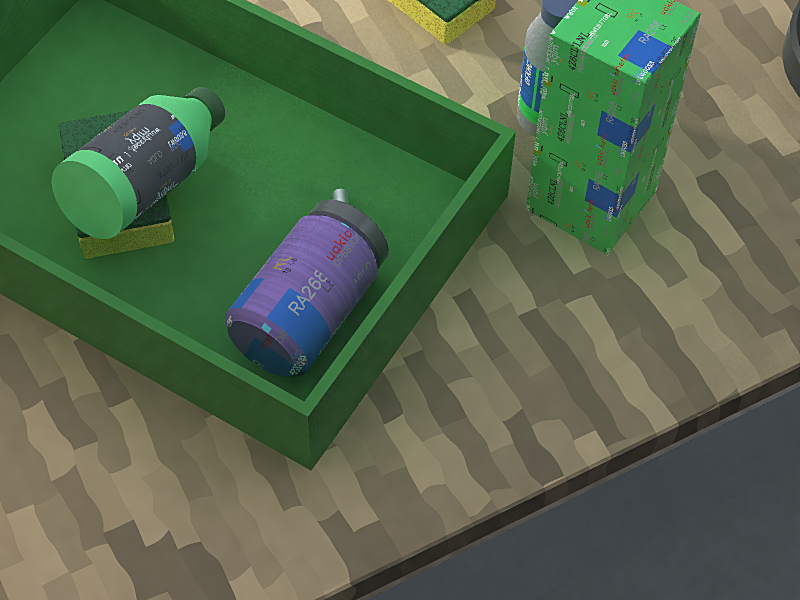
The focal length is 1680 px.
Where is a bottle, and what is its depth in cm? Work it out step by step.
Pixel: (136, 161)
Opposite edges: (115, 122), (169, 191)
Apparent size = sqrt((169 - 115)^2 + (191 - 122)^2) = 88 px
True size ≈ 5.8 cm
Distance = focal length * true size / apparent size = 1680 * 5.8 / 88 = 110.7 cm
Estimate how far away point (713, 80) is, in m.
1.275
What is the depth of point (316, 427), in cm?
106.0
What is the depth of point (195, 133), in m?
1.139
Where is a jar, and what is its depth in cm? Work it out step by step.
Pixel: (307, 288)
Opposite edges: (251, 361), (366, 215)
Apparent size = sqrt((366 - 251)^2 + (361 - 215)^2) = 186 px
True size ≈ 12.4 cm
Distance = focal length * true size / apparent size = 1680 * 12.4 / 186 = 112.0 cm
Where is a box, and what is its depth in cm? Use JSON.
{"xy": [608, 114], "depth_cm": 107.1}
